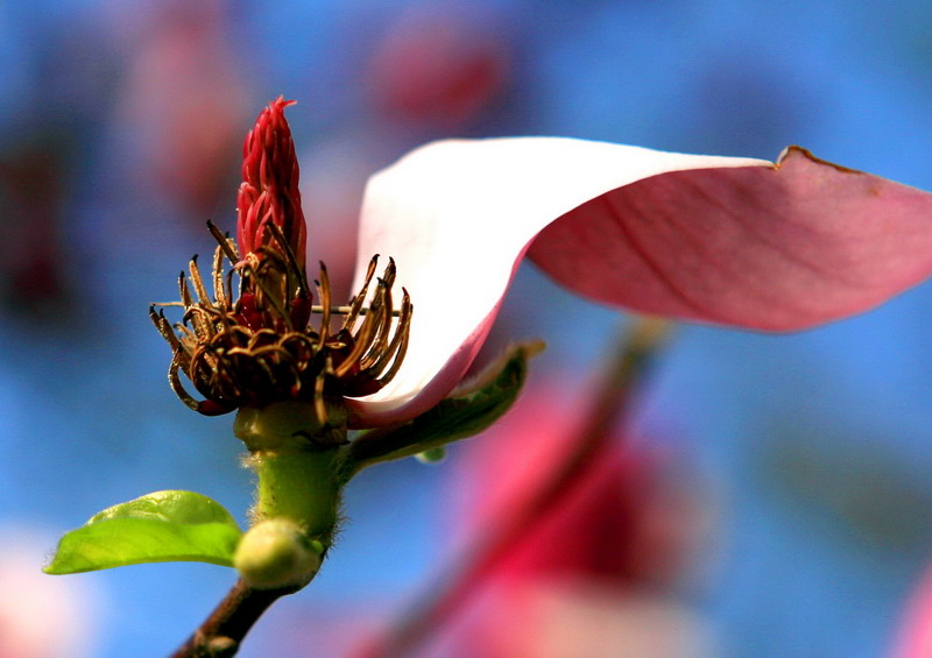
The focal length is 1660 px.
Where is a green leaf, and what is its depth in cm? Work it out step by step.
Location: (150, 533)
Endpoints: (57, 550), (234, 522)
Size in the image = √((234 - 57)² + (550 - 522)²) = 179 px
Actual size ≈ 2.0 cm
Depth = focal length · actual size / size in the image = 1660 · 2.0 / 179 = 18.5 cm
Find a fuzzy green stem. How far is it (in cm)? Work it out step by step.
Location: (279, 516)
Endpoints: (230, 656), (313, 409)
Size in the image = √((313 - 230)² + (656 - 409)²) = 261 px
Actual size ≈ 3.1 cm
Depth = focal length · actual size / size in the image = 1660 · 3.1 / 261 = 19.7 cm
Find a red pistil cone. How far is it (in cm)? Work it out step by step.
Location: (270, 185)
Endpoints: (269, 245), (270, 103)
Size in the image = √((270 - 269)² + (245 - 103)²) = 142 px
Actual size ≈ 1.7 cm
Depth = focal length · actual size / size in the image = 1660 · 1.7 / 142 = 19.9 cm
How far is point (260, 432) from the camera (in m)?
0.199
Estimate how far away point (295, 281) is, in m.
0.203
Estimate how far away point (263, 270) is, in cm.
20.1
